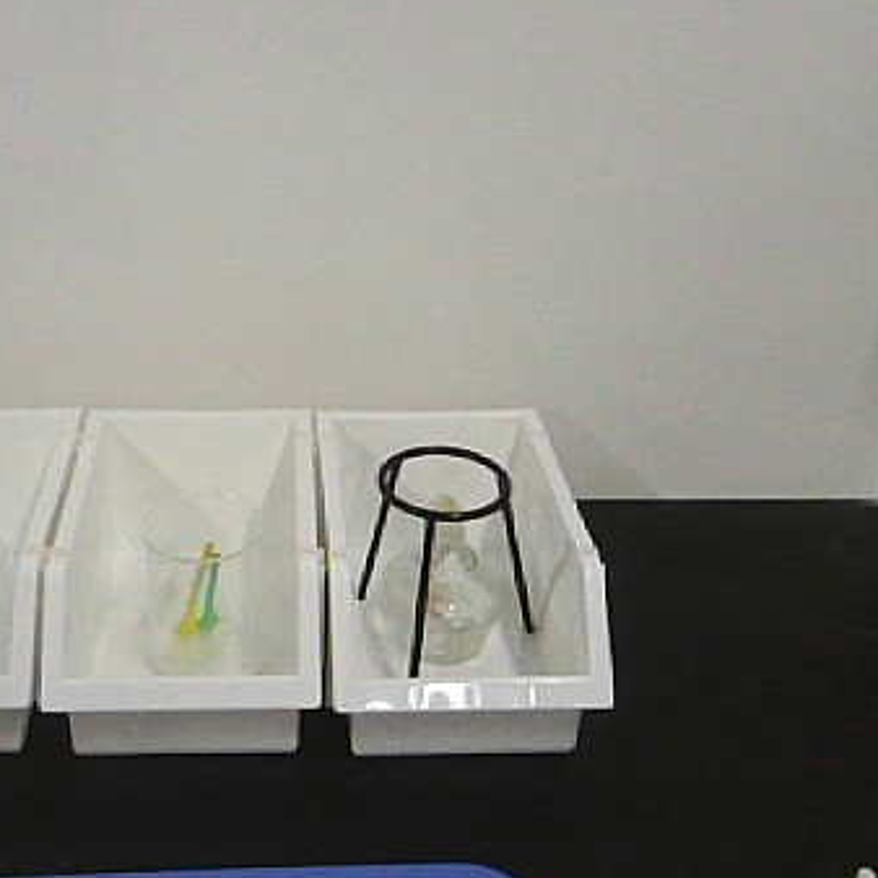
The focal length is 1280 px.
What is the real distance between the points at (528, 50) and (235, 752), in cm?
48.5
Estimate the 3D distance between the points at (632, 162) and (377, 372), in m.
0.234
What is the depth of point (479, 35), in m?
0.847
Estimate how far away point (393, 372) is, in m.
0.944
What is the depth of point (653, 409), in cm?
95.7
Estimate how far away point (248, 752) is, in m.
0.739
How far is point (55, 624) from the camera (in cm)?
71.6
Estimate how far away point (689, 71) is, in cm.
86.1
